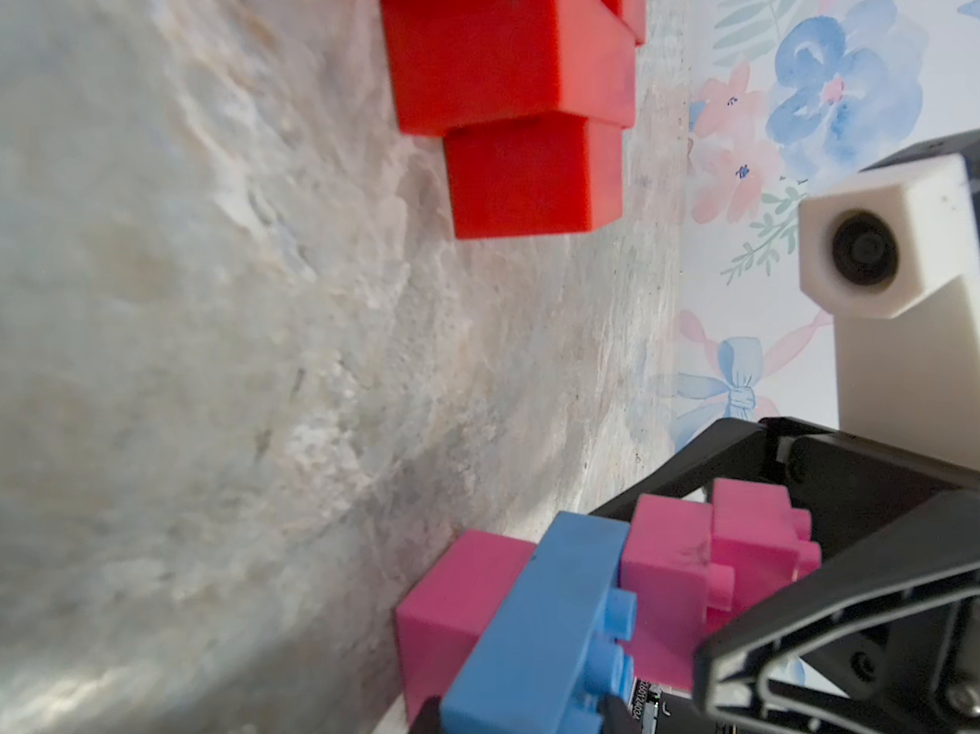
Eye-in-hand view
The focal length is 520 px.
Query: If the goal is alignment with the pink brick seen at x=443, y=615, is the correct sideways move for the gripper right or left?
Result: Left.
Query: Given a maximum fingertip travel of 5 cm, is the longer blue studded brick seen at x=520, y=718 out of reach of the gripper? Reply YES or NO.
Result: NO.
